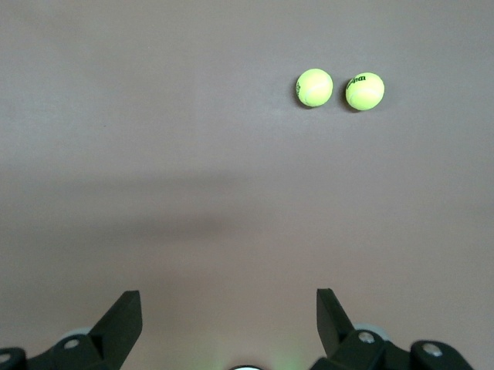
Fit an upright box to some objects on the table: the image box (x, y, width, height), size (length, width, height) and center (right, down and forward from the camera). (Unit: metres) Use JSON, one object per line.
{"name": "yellow tennis ball", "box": [346, 72, 38, 39], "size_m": [0.065, 0.060, 0.061], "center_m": [0.216, -0.173, 0.563]}

